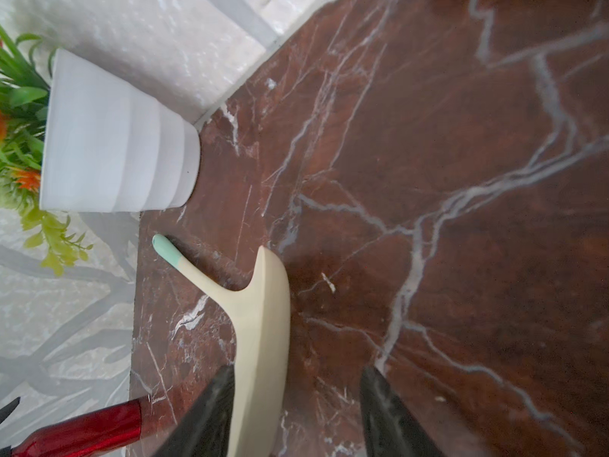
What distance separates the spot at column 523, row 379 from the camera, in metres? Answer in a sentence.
The spot at column 523, row 379 appears at a camera distance of 0.08 metres.
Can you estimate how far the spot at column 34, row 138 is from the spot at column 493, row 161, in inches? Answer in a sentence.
The distance separating the spot at column 493, row 161 and the spot at column 34, row 138 is roughly 11 inches.
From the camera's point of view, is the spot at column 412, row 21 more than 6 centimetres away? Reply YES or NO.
YES
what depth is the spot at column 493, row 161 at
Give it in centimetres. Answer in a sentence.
The camera is separated from the spot at column 493, row 161 by 9 centimetres.
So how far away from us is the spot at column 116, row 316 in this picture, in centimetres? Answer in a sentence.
The spot at column 116, row 316 is at a depth of 44 centimetres.
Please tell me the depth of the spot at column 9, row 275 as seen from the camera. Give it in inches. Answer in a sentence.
The spot at column 9, row 275 has a depth from the camera of 14 inches.
